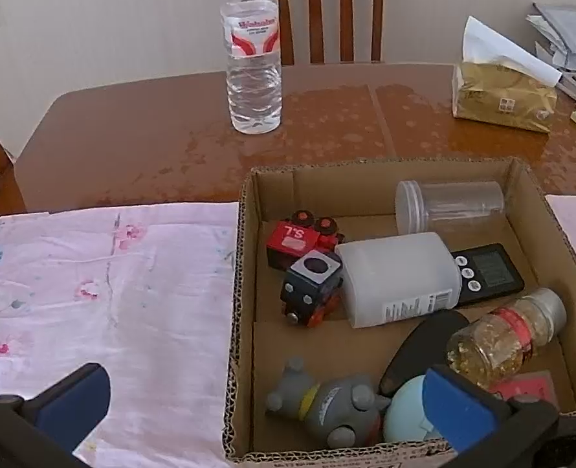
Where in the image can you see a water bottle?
(250, 43)

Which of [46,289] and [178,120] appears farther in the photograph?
[178,120]

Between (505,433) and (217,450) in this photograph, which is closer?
(505,433)

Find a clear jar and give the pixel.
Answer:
(450, 202)

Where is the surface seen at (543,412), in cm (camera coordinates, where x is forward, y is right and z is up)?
(8.4, 5.3, -3.6)

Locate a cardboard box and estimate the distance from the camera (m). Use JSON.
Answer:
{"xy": [538, 202], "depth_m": 0.372}

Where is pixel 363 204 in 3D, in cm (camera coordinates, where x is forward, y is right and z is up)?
(43.3, 6.8, 2.7)

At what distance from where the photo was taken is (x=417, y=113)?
1.932 feet

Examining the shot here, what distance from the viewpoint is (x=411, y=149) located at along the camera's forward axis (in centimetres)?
53.6

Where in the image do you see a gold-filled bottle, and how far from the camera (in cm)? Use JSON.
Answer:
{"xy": [505, 333], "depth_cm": 28.4}

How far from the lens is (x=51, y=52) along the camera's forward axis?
1260 millimetres

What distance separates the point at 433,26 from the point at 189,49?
0.711m

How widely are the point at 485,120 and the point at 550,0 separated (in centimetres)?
100.8

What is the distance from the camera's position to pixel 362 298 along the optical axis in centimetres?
32.7

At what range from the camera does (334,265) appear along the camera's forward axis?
33.7 centimetres

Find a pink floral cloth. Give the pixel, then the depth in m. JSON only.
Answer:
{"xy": [91, 286], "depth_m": 0.411}

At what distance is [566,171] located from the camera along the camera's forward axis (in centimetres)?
50.3

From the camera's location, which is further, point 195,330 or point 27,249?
point 27,249

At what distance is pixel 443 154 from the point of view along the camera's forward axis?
52.8cm

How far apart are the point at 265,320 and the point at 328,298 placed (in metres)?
0.055

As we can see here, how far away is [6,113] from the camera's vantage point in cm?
139.1

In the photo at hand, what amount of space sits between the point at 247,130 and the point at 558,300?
1.298 feet

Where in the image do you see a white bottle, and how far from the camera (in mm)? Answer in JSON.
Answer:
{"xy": [394, 279], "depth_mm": 334}
